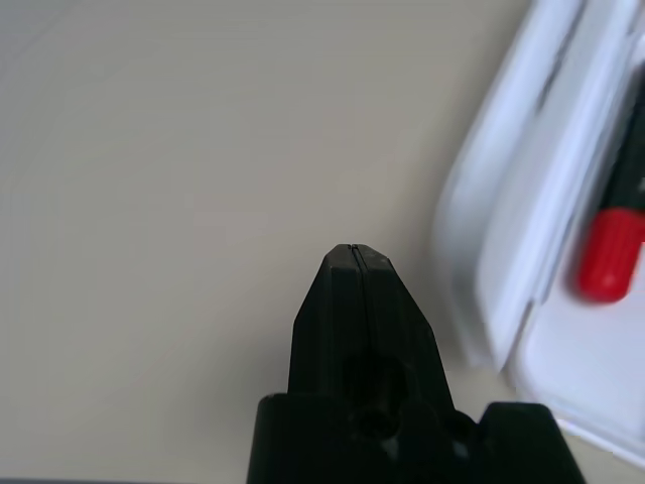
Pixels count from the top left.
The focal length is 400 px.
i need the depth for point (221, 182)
I'd estimate 0.202 metres.
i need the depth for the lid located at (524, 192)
I'd estimate 0.140 metres.
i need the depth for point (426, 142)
I'd estimate 0.184 metres.
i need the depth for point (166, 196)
I'd estimate 0.207 metres.
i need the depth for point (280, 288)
I'd estimate 0.169 metres.
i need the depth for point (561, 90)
I'd estimate 0.145 metres.
